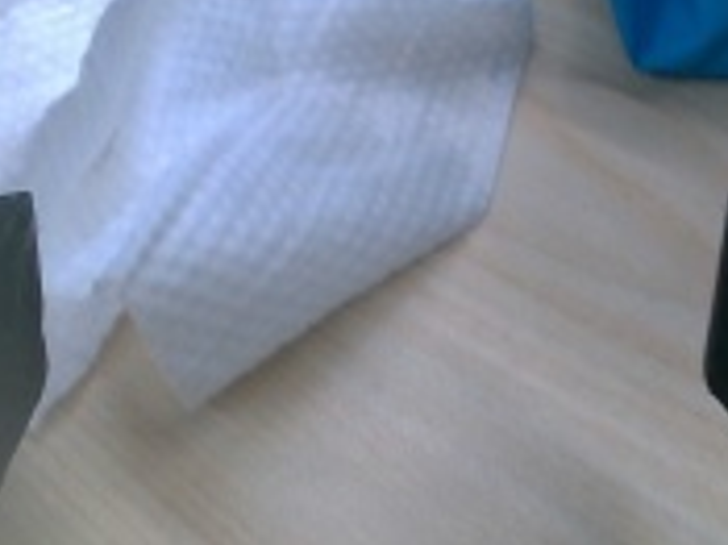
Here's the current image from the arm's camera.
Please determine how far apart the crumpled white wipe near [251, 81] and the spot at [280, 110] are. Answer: ~11 mm
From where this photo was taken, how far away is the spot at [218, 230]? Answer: ~123 mm
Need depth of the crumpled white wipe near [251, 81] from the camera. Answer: ~165 mm
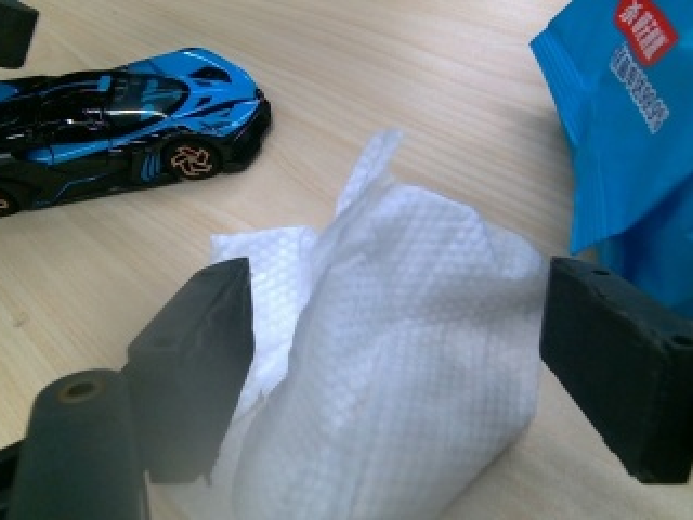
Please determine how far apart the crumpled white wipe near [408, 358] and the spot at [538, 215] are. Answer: ~79 mm
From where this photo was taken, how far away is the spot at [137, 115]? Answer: ~200 mm
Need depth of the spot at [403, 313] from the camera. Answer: ~147 mm
